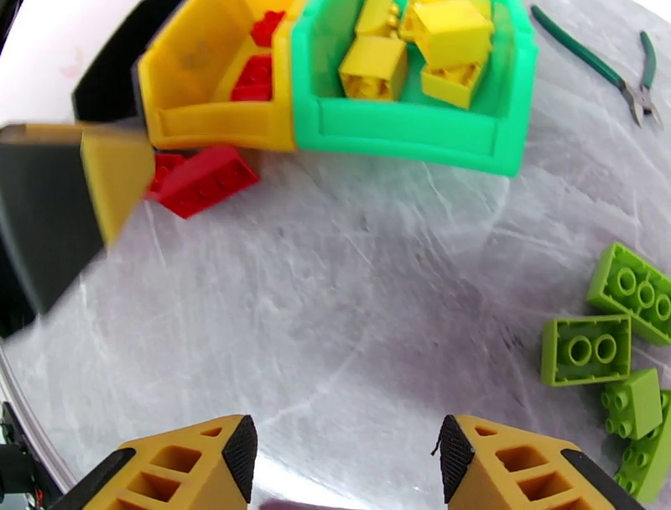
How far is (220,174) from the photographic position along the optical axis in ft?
0.690

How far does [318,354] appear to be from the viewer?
0.606ft

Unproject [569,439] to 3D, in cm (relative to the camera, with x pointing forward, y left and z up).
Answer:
(13.8, -12.0, -9.7)

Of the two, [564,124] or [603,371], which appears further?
[564,124]

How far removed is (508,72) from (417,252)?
10.9 cm

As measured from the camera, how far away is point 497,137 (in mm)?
151

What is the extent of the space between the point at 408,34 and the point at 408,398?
22.8 centimetres

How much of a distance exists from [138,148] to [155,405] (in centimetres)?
17.9

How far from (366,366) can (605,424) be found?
142 millimetres

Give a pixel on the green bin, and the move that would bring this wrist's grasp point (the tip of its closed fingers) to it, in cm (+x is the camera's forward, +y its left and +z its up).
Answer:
(403, 133), offset (7.8, -2.7, 11.1)

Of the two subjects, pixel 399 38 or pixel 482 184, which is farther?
pixel 399 38

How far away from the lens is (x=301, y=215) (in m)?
0.210

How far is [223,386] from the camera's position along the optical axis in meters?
0.192

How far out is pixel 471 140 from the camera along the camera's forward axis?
158 millimetres

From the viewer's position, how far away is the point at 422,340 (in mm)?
174

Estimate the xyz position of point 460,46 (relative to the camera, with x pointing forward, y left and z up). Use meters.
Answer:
(0.170, -0.068, 0.123)

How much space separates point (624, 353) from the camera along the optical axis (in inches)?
4.92
